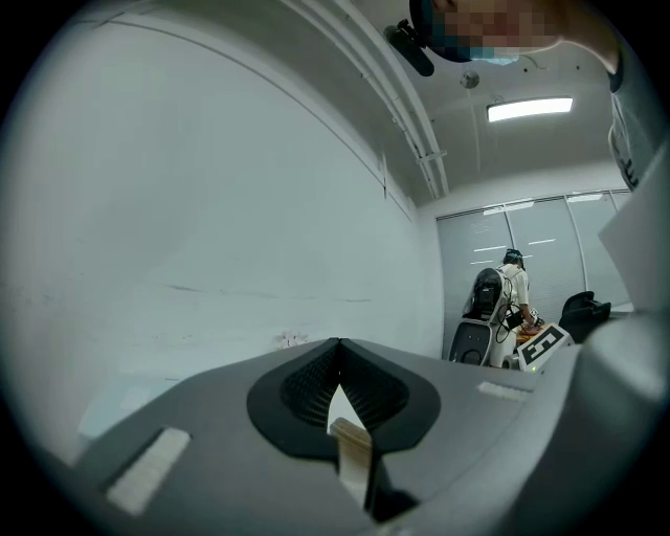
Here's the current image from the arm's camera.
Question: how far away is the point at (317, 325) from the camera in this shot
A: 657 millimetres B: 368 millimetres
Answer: A

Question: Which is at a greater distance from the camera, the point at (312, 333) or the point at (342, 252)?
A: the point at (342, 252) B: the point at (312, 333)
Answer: A

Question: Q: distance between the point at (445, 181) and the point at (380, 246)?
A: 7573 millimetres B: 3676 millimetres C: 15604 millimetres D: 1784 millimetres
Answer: D

